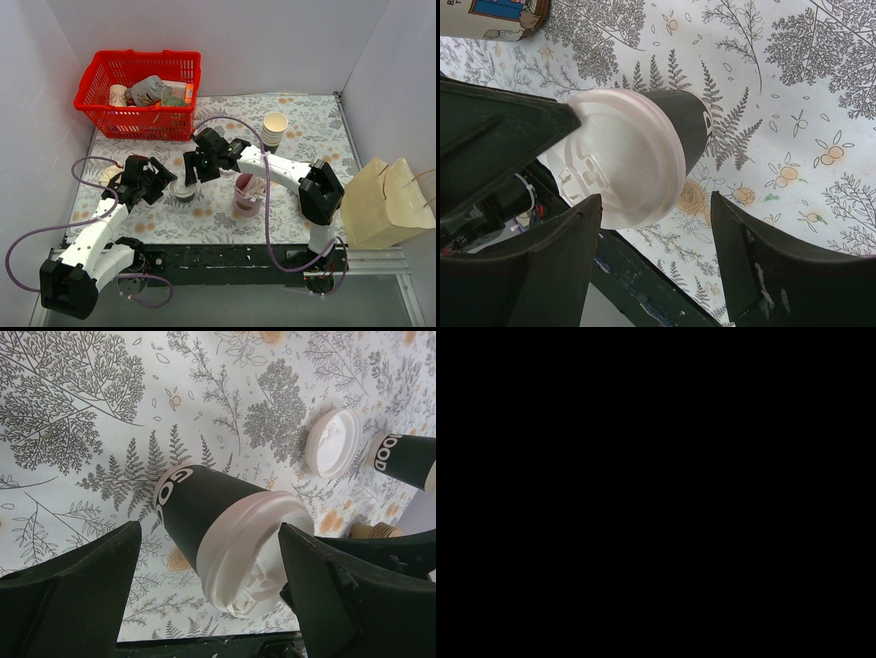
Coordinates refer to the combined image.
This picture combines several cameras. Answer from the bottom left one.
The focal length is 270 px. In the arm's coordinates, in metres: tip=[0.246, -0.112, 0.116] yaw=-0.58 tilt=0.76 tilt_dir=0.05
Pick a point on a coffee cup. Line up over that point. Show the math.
Coffee cup: at (204, 512)
Spot straight below the gripper: (210, 529)
Error right in the image ≈ 0.010 m, ignoring height (the point only appears left of the landing spot because of the viewpoint)
Error up in the image ≈ -0.001 m
Image right, in the arm's axes = (cos(yaw), sin(yaw)) = (cos(-0.58), sin(-0.58)) = (0.836, -0.548)
Image up, in the arm's axes = (-sin(yaw), cos(yaw)) = (0.548, 0.836)
Move = error right × image right + error up × image up = 0.010 × (0.836, -0.548) + (-0.001) × (0.548, 0.836) = (0.008, -0.006) m
New position = tip + move = (0.246, -0.112) + (0.008, -0.006) = (0.254, -0.118) m
Distance to move = √(0.008² + (-0.006)²) = 0.010 m
Lined up before moving (within 0.02 m)? 0.010 < 0.02, so yes
